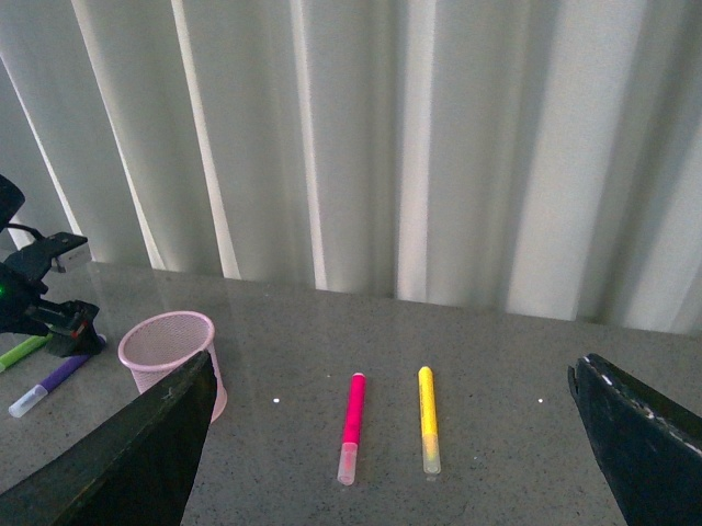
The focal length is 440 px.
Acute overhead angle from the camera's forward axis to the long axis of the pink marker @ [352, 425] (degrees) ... 7
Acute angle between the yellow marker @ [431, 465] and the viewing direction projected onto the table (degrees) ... 6
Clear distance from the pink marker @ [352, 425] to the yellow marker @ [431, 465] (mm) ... 60
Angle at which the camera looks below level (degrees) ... 28
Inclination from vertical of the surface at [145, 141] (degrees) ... 3
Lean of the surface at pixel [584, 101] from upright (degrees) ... 2
